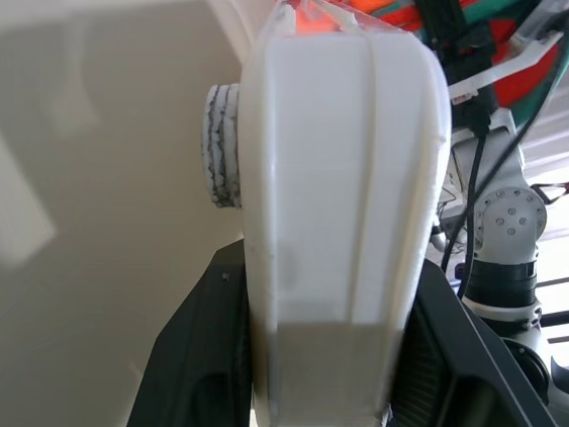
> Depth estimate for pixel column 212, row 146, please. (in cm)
Estimated at 6.6 centimeters.
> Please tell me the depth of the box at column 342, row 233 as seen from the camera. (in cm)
It's about 5.9 centimeters away.
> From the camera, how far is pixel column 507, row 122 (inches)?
It's 11.3 inches away.
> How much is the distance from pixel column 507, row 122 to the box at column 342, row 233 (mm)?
They're about 281 millimeters apart.
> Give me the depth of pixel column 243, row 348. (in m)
0.061 meters.
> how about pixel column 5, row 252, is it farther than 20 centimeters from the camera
no
